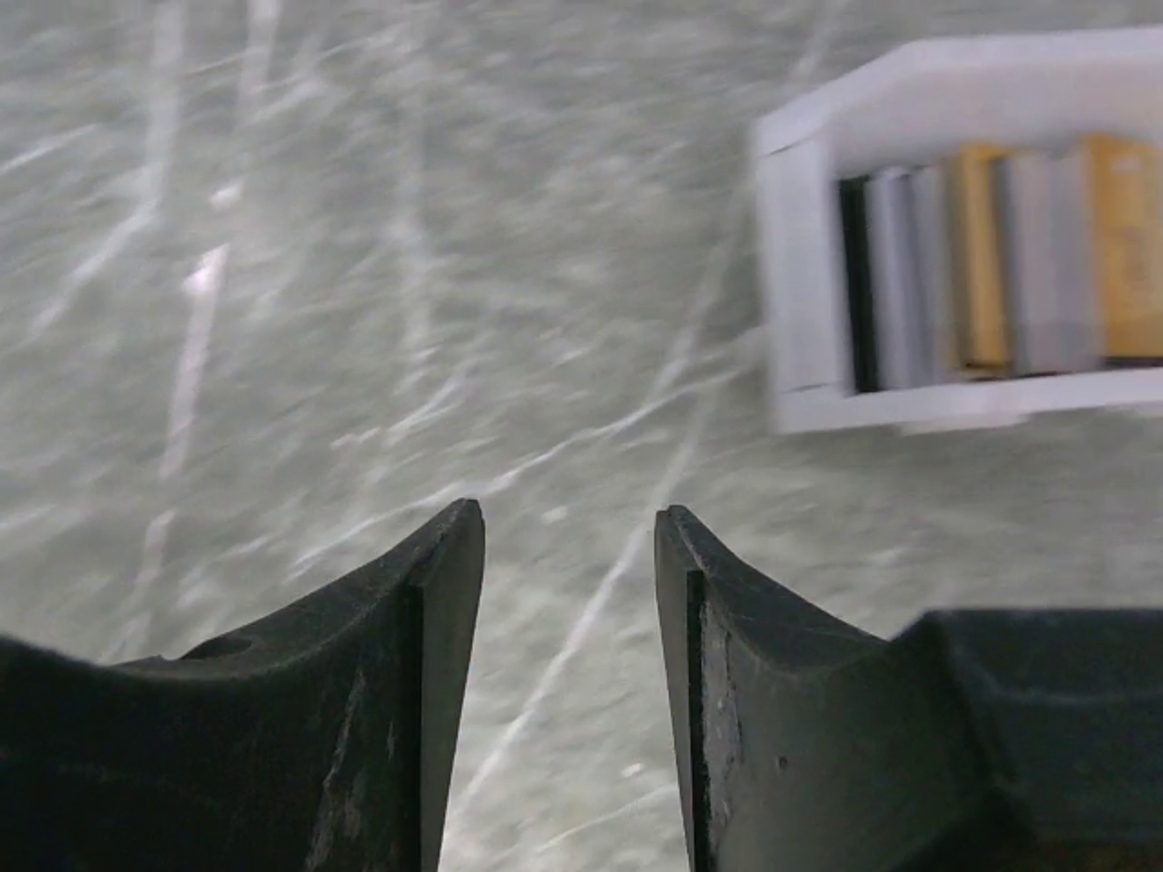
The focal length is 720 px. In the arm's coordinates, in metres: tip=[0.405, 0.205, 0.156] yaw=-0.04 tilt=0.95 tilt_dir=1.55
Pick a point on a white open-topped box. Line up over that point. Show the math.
White open-topped box: at (1031, 89)
Spot straight below the gripper: (596, 496)
Offset right in the picture: about 0.151 m
Offset up in the picture: about 0.139 m
Picture right, in the arm's axes = (cos(yaw), sin(yaw)) = (cos(-0.04), sin(-0.04)) = (0.999, -0.040)
Picture up, in the arm's axes = (-sin(yaw), cos(yaw)) = (0.040, 0.999)
Move = offset right * picture right + offset up * picture up = 0.151 * (0.999, -0.040) + 0.139 * (0.040, 0.999) = (0.156, 0.133) m
New position = tip + move = (0.405, 0.205) + (0.156, 0.133) = (0.561, 0.338) m
Length of the move = sqrt(0.156^2 + 0.133^2) = 0.205 m
Lined up before moving (within 0.02 m)? 0.205 >= 0.02, so no
